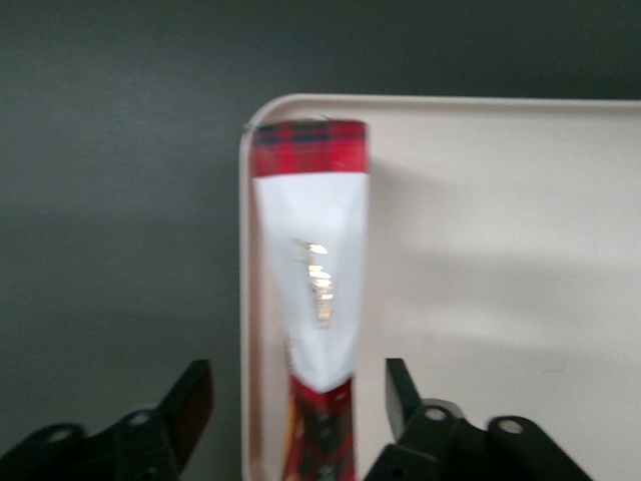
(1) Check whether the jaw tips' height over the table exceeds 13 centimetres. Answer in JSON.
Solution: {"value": false}
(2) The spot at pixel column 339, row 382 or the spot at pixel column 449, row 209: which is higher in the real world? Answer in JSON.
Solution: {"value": "spot at pixel column 339, row 382"}
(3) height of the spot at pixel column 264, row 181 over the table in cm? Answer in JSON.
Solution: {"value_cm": 8}
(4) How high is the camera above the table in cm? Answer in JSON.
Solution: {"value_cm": 24}
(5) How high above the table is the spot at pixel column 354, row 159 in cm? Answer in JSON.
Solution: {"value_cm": 9}
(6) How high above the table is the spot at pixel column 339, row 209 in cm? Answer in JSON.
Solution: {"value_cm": 9}
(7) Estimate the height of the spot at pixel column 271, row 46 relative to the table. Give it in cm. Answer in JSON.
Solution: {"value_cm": 0}
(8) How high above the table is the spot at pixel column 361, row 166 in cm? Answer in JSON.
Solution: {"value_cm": 9}
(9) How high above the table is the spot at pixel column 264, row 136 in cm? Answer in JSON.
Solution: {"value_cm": 8}
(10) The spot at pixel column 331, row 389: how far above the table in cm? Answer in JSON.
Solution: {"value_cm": 9}
